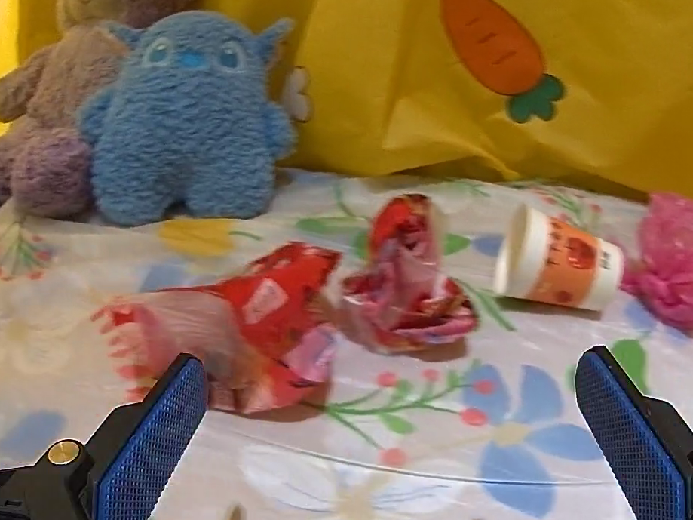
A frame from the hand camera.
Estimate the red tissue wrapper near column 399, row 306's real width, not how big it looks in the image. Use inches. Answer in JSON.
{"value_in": 2.4}
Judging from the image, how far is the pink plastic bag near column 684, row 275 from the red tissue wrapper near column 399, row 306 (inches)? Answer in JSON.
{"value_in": 8.8}
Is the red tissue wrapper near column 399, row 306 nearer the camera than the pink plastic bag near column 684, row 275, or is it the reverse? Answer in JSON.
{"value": "red tissue wrapper"}
